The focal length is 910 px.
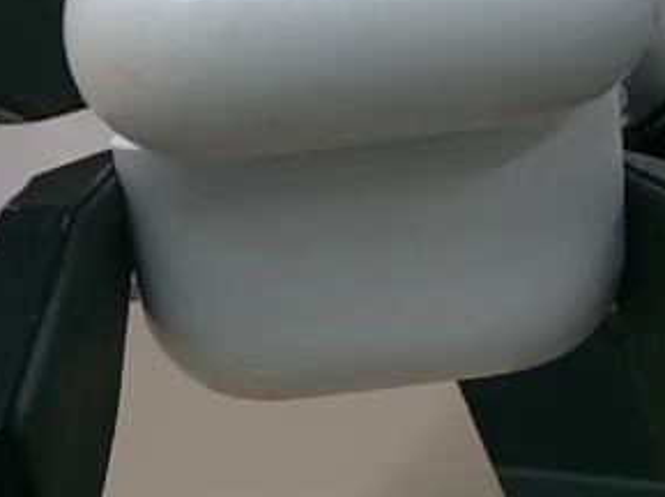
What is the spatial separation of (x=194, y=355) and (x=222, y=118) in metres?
0.030

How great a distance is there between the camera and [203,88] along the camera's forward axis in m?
0.075

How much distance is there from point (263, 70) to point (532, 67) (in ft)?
0.074

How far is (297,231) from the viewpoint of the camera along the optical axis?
0.297 feet

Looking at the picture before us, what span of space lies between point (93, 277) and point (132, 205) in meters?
0.012

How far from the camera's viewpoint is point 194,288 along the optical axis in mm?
93

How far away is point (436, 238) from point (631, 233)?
2.1cm

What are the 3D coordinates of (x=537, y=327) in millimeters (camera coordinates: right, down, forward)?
(20, 8, 94)

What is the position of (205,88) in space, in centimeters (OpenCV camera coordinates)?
(-1.1, -1.3, 7.5)

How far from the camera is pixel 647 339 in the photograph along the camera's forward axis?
0.092 meters

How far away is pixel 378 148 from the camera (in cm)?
8.8

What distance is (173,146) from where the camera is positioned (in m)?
0.080

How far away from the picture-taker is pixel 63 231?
79mm

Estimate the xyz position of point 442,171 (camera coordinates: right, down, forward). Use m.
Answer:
(0.011, -0.008, 0.089)

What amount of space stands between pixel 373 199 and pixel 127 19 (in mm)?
30

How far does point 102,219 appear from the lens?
0.088m

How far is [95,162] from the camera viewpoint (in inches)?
3.80
